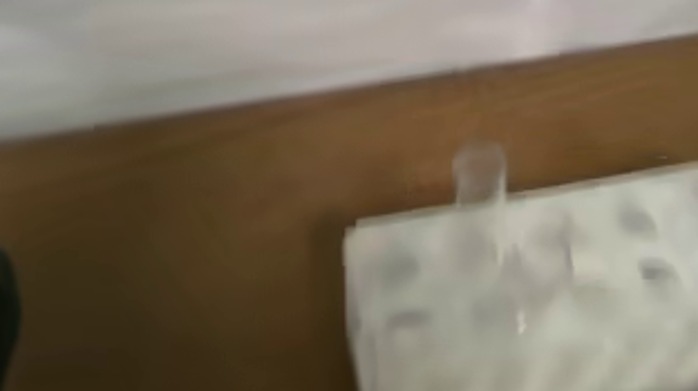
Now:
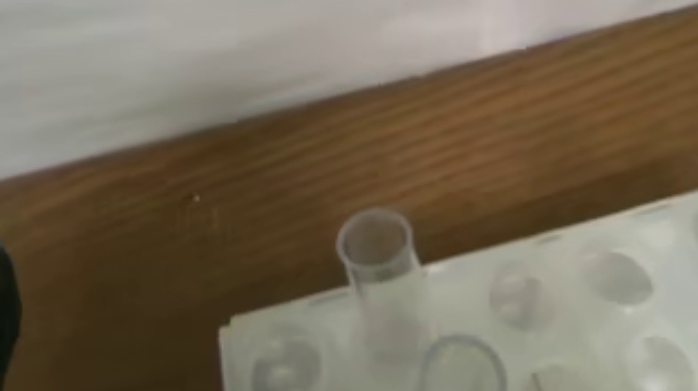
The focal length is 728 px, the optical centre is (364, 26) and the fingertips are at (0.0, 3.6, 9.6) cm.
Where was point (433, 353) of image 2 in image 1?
[508, 260]
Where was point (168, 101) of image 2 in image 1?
[260, 69]
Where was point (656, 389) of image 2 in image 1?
[661, 301]
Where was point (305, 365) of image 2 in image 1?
[407, 265]
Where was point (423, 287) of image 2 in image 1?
[503, 211]
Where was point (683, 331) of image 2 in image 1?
[682, 263]
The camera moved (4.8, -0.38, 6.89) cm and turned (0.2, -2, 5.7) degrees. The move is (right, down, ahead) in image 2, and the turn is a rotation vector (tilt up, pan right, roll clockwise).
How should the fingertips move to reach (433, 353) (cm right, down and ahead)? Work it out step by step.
Match in image 1: (508, 260)
Lens distortion: small
Without the rotation = (508, 260) rotated by (-0.2, 2, -5.7) degrees = (558, 248)
Shift in x = 558 − 433 = 125 px
Pixels from centre = 558 − 364 = 194 px
Depth = (focal length × move right − pixels from centre × move ahead) ÷ shift = (728 × 4.8 − 194 × 6.89) ÷ 125 = (3494.4 − 1336.66) ÷ 125 = 2157.74 ÷ 125 = 17.3 cm
Right of the camera = (x − centre x) × depth ÷ focal length = (433 − 364) × 17.3 ÷ 728 = 1.6 cm
Down from the camera = (y − centre y) × depth ÷ focal length = (353 − 26) × 17.3 ÷ 728 = 7.8 cm
From the fingertips = (right, down, depth) − fingertips = (1.6, 7.8, 17.3) − (0.0, 3.6, 9.6) = (1.6, 4.2, 7.7) cm
If I closed now, would that point be between the fingertips? no
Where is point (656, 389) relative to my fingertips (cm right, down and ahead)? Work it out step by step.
Match in image 1: (661, 301)
Lens distortion: small
Without the rotation = (661, 301) rotated by (-0.2, 2, -5.7) degrees = (718, 276)
Shift in y = 276 − 389 = -113 px
Pixels from centre = 276 − 26 = 250 px
Depth = (focal length × move down − pixels from centre × move ahead) ÷ shift = (728 × (-0.38) − 250 × 6.89) ÷ (-113) = (-276.64 − 1722.5) ÷ (-113) = -1999.14 ÷ (-113) = 17.7 cm
Right of the camera = (x − centre x) × depth ÷ focal length = (656 − 364) × 17.7 ÷ 728 = 7.1 cm
Down from the camera = (y − centre y) × depth ÷ focal length = (389 − 26) × 17.7 ÷ 728 = 8.8 cm
From the fingertips = (right, down, depth) − fingertips = (7.1, 8.8, 17.7) − (0.0, 3.6, 9.6) = (7.1, 5.2, 8.1) cm
If I closed now, would that point be between the fingertips? no
